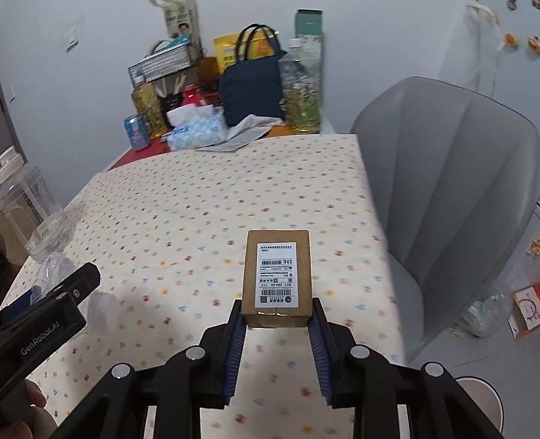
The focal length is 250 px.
[INFO] direct distance the small brown cardboard box @ (278, 277)–the grey chair @ (452, 189): 49.4 cm
[INFO] pixel (67, 273) depth (from camera): 14.2 cm
[INFO] pixel (243, 190) distance from pixel (95, 61): 106.0 cm
